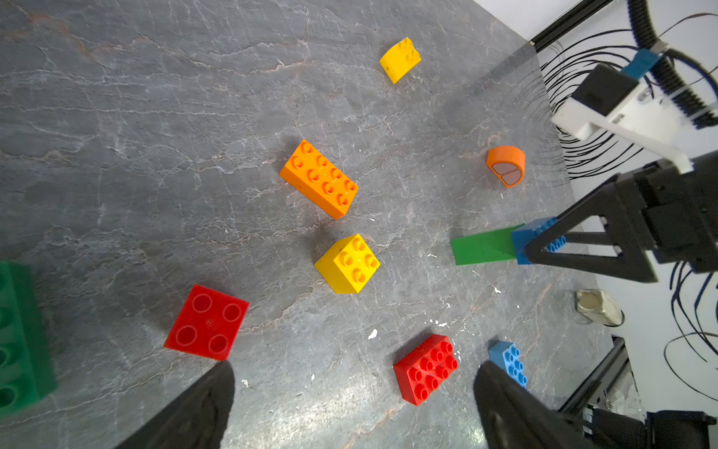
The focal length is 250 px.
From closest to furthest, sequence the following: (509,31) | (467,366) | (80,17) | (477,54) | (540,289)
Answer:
(80,17) < (467,366) < (540,289) < (477,54) < (509,31)

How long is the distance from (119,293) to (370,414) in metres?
0.203

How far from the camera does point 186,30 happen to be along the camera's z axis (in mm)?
196

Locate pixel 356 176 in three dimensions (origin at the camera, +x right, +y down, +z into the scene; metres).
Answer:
(0.001, -0.050, 0.260)

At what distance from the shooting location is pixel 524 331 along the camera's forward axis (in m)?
0.372

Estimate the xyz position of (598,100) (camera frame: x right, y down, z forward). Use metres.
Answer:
(0.183, -0.090, 0.189)

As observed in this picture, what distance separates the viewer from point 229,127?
0.655 feet

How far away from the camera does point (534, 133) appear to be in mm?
542

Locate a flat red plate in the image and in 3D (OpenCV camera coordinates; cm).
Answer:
[208, 322], at (-8.0, 4.8, 13.5)

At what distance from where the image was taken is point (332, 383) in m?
0.205

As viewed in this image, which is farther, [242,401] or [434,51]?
[434,51]

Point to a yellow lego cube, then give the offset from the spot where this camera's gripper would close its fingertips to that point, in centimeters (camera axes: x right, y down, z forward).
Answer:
(346, 262), offset (-0.7, -2.5, 9.4)

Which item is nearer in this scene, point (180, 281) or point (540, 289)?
point (180, 281)

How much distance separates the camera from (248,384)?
0.174 metres

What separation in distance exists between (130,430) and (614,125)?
0.368 m

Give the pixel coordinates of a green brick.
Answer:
(19,337)

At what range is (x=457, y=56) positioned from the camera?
42.3 cm

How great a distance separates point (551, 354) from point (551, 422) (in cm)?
45.3

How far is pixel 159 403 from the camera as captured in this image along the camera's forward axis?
14.8 cm

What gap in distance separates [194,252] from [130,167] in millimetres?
64
